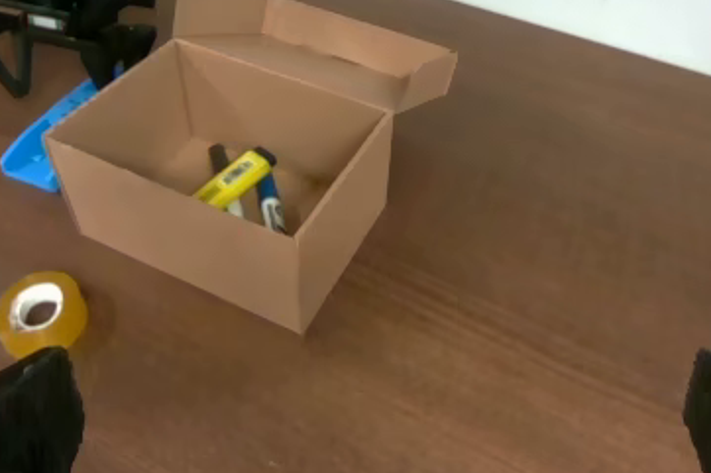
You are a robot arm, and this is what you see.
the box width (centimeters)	21.4
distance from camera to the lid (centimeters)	60.0
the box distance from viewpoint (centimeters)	47.5
